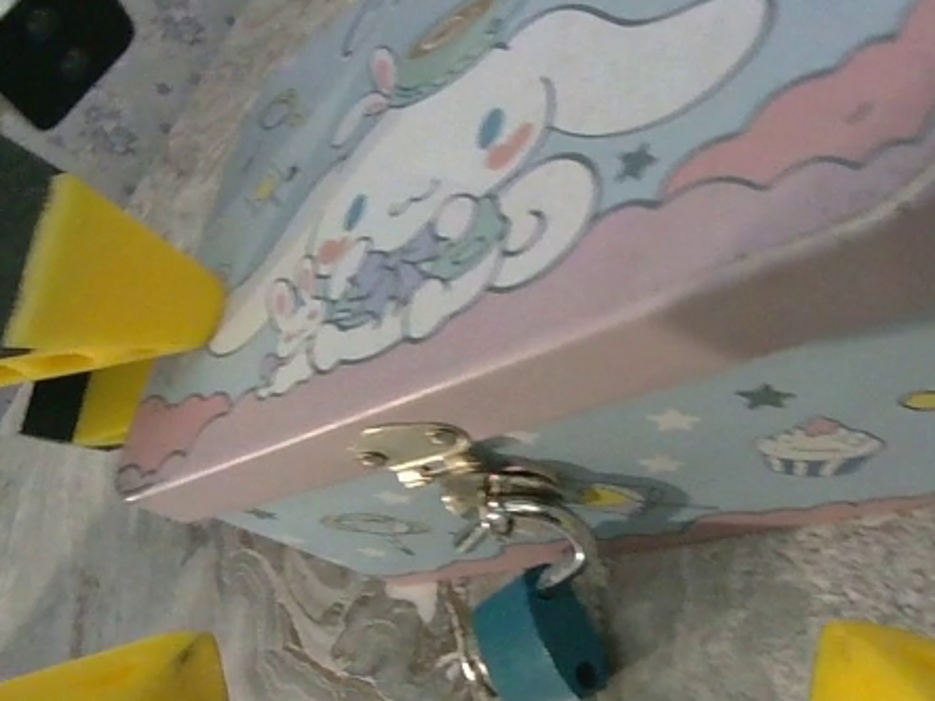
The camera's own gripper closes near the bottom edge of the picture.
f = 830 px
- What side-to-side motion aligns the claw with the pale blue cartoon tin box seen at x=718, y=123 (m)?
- The left-right offset of the pale blue cartoon tin box seen at x=718, y=123 with respect to the end effector is 0.023 meters to the right.
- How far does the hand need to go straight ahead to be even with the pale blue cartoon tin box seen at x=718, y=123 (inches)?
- The fingertips would come level with the pale blue cartoon tin box seen at x=718, y=123 after a forward move of 1.0 inches.
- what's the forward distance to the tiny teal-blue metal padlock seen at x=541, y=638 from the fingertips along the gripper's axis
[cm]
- The remaining forward travel before the fingers are even with the tiny teal-blue metal padlock seen at x=541, y=638 is 4.3 centimeters.
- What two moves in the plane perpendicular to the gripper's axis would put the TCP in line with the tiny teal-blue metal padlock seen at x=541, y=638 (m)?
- The alignment correction needed for the tiny teal-blue metal padlock seen at x=541, y=638 in the gripper's own frame is 0.005 meters to the right and 0.038 meters down.
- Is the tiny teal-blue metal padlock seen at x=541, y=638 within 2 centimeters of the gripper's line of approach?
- no
